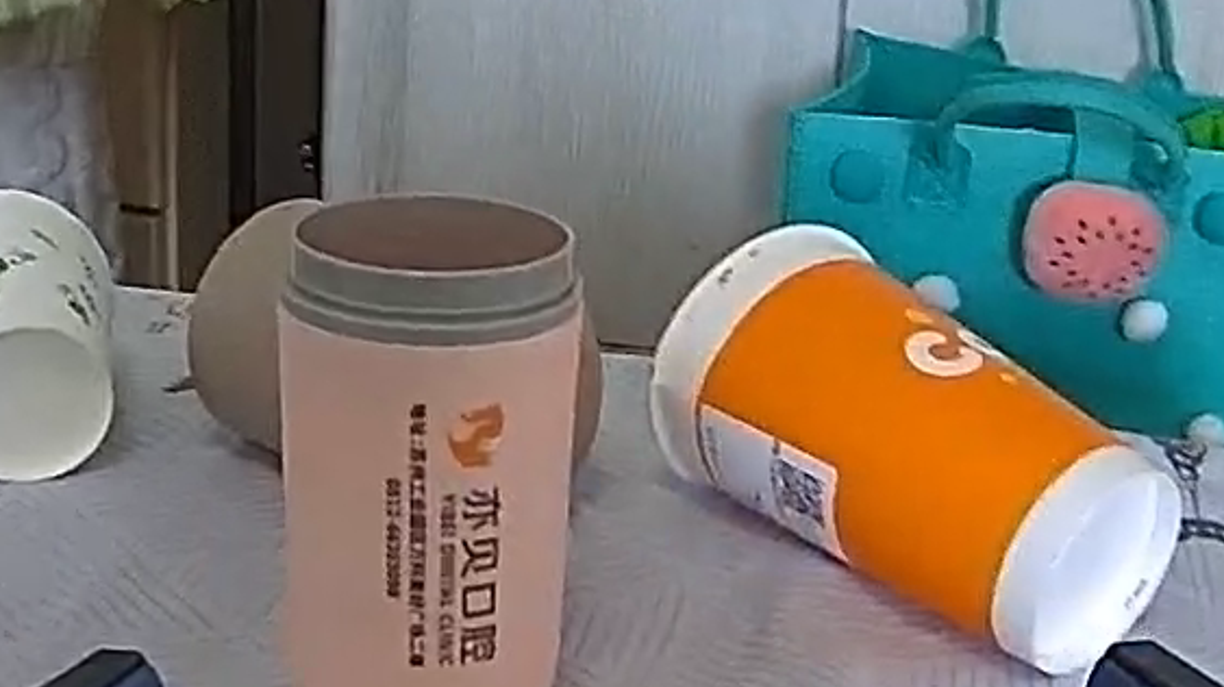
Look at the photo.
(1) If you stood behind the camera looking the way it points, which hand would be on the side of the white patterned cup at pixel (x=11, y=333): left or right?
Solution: left
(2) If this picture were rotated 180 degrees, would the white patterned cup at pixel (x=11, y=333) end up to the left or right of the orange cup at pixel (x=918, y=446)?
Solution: right
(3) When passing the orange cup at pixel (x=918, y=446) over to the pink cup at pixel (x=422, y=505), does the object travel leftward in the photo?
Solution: yes
